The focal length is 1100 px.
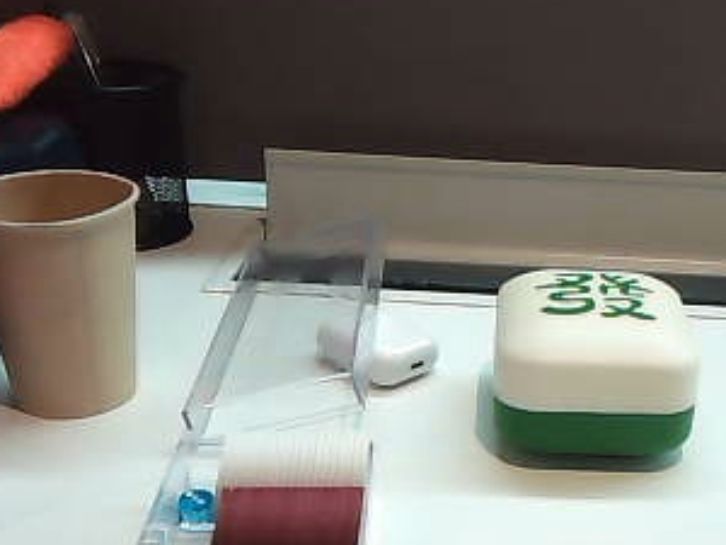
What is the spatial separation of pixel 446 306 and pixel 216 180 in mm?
228

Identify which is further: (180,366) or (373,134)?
(373,134)

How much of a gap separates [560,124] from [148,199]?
26.5 cm

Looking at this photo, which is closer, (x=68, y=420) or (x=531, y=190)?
(x=68, y=420)

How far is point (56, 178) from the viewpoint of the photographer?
20.69 inches

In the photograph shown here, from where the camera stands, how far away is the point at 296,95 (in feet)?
2.462

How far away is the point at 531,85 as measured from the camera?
2.364 feet

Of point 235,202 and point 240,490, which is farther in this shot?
point 235,202

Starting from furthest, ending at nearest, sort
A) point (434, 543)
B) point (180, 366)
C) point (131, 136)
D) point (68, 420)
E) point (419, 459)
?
point (131, 136) → point (180, 366) → point (68, 420) → point (419, 459) → point (434, 543)

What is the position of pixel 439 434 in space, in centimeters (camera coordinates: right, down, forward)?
(3.3, 7.2, 48.5)

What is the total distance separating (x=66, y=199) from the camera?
52.4 cm

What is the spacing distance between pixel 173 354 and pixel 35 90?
19.2 centimetres

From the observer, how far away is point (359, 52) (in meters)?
0.731

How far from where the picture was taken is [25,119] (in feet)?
2.017

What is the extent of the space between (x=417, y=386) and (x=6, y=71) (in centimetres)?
28.2

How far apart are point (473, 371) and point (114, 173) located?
270 millimetres

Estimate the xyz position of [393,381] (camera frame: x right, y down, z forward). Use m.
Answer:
(0.014, 0.052, 0.526)

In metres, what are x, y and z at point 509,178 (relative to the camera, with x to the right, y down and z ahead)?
(0.092, -0.060, 0.699)

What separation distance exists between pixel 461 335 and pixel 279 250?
0.538 ft

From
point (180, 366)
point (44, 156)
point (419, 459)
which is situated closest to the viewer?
point (419, 459)

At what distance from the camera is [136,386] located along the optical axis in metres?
0.535

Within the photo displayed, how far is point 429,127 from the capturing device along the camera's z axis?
0.743 metres

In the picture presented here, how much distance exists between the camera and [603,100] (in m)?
0.716
